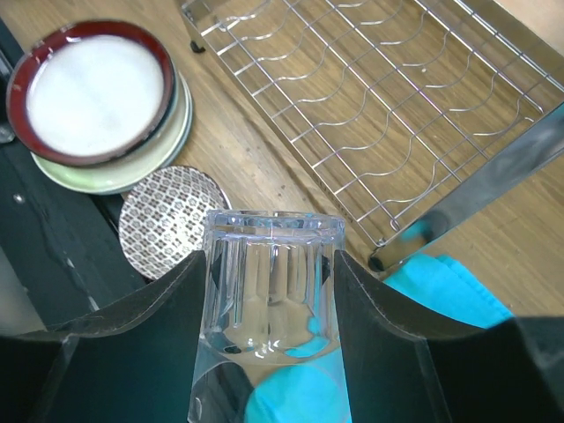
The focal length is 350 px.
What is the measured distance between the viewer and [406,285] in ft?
1.106

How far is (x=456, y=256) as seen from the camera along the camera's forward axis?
1.259ft

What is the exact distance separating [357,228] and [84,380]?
1.196 feet

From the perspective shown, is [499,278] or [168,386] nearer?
[168,386]

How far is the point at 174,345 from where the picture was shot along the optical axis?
0.100 meters

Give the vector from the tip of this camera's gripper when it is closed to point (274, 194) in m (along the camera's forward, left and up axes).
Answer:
(0.271, 0.006, 0.043)

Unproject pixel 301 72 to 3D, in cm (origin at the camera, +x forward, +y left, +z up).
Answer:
(46.2, -2.3, 18.8)

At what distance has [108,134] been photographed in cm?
41.0

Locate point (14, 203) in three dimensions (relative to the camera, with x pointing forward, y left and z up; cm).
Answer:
(44.3, 35.0, 1.3)

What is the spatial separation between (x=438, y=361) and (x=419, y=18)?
53.6 cm

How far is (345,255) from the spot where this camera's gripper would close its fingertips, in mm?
33

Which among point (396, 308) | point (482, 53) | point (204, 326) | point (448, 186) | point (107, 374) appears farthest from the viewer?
point (482, 53)

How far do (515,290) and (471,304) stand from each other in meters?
0.084

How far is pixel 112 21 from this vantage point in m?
0.436

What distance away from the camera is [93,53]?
44.0 centimetres

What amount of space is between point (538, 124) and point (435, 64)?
330mm

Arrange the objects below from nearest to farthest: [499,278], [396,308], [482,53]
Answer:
[396,308], [499,278], [482,53]

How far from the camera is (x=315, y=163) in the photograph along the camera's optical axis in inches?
16.82

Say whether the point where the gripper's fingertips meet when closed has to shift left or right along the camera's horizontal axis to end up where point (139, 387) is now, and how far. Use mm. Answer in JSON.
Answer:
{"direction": "left", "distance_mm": 26}

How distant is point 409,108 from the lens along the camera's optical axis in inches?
17.15

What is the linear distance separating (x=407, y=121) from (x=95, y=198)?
40.8 centimetres

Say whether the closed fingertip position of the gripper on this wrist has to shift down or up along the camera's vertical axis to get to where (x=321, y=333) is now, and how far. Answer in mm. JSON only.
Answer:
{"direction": "down", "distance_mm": 29}

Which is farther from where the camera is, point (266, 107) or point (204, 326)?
point (266, 107)

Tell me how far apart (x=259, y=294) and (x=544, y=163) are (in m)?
0.156

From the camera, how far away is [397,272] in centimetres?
34.6

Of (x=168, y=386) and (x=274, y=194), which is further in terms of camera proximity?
(x=274, y=194)

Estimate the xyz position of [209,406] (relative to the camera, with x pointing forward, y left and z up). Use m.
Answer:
(0.362, 0.079, -0.204)
